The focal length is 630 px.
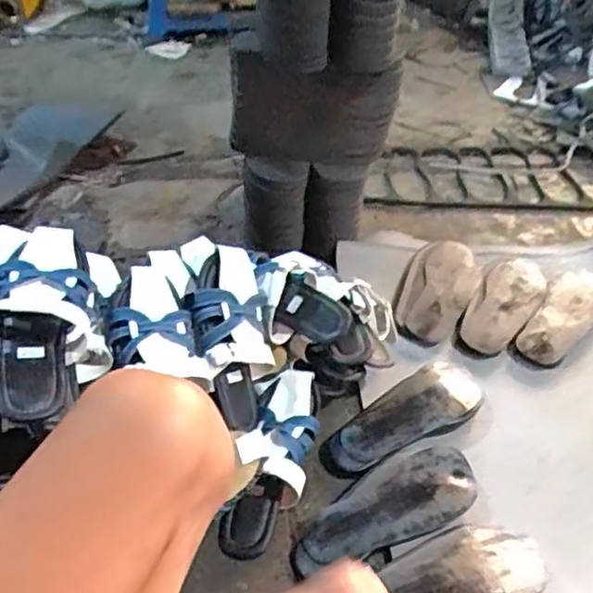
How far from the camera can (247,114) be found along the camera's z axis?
96.0 centimetres

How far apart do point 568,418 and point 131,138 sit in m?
1.030

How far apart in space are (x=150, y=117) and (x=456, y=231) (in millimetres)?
734

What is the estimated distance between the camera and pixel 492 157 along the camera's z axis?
1.343 m

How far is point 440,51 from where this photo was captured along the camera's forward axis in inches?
68.52

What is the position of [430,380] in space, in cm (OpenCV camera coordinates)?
(18.9, 11.8, 88.1)

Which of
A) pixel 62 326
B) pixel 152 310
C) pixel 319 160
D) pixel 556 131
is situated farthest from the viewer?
pixel 556 131

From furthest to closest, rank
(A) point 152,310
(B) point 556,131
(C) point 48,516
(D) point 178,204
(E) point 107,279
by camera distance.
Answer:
1. (B) point 556,131
2. (D) point 178,204
3. (E) point 107,279
4. (A) point 152,310
5. (C) point 48,516

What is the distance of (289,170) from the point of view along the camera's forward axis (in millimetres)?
984

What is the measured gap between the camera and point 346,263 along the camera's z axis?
1.079 m

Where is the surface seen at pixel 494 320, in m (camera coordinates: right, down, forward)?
(0.310, 0.037, 0.979)

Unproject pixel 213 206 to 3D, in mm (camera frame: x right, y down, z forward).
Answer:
(-156, -169, 1173)

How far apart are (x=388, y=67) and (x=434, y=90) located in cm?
80.5

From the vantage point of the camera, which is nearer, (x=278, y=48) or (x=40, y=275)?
(x=40, y=275)

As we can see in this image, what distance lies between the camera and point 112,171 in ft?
4.100

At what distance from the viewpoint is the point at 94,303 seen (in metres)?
0.714

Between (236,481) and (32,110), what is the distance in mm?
1078

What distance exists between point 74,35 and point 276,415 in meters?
1.466

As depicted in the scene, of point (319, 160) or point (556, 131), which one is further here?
point (556, 131)

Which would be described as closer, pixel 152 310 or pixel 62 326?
pixel 62 326

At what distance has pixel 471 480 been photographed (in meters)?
0.773

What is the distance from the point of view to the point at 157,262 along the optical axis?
76.9 centimetres

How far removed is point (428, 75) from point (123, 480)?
4.931 feet
